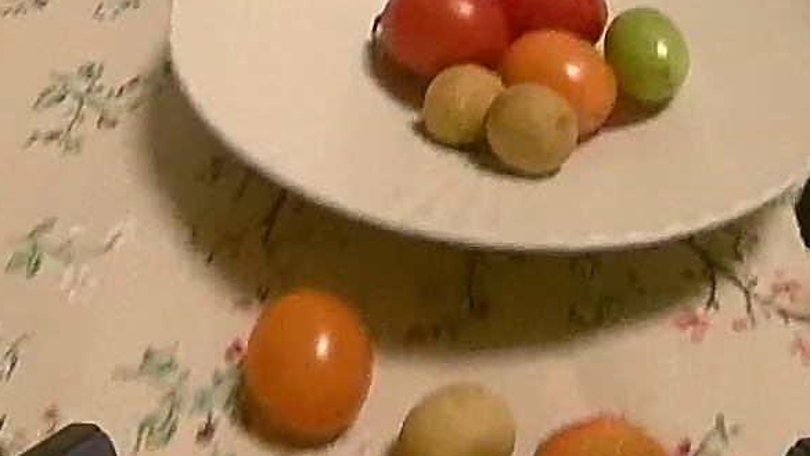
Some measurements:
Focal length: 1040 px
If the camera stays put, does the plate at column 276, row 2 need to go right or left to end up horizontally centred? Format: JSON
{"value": "right"}
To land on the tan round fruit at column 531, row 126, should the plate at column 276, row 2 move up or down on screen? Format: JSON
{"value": "down"}
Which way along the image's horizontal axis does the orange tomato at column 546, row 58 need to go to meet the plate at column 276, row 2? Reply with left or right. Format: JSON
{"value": "left"}
